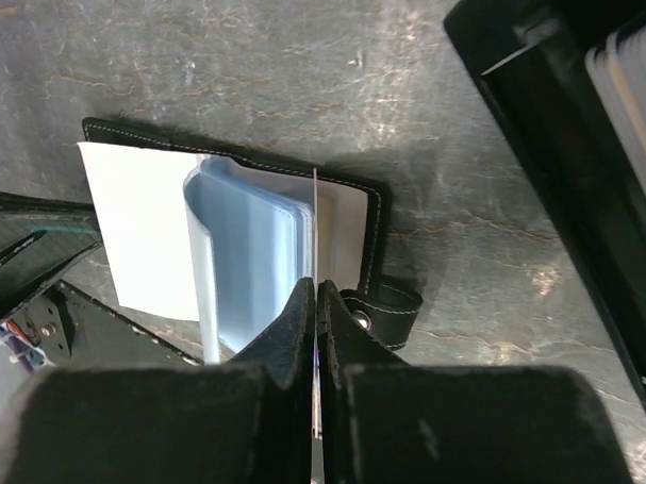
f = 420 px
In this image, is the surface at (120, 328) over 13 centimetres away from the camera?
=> Yes
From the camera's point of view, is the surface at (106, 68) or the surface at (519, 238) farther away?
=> The surface at (106, 68)
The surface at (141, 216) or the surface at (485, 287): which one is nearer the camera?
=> The surface at (485, 287)
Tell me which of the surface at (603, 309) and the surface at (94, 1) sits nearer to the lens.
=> The surface at (603, 309)
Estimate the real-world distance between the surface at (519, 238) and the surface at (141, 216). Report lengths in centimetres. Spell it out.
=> Eighteen centimetres
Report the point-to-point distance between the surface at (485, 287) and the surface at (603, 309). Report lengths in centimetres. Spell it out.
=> Five centimetres
